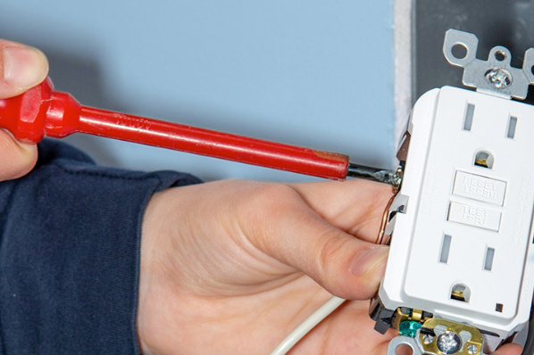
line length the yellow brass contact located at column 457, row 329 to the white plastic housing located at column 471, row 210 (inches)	1.4
